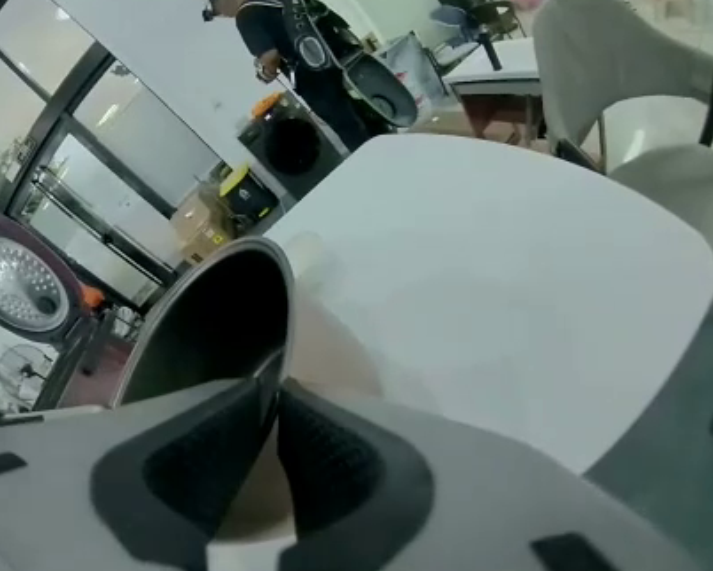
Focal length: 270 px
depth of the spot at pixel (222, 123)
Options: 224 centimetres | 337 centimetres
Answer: 224 centimetres
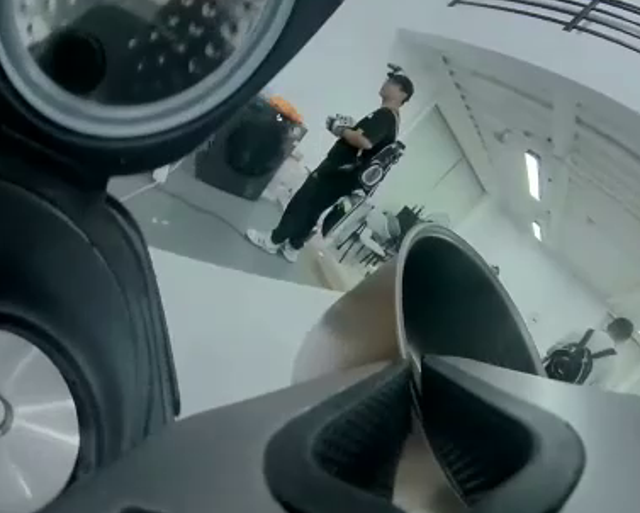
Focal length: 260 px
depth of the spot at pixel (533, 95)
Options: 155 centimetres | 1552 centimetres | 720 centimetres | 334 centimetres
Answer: 155 centimetres
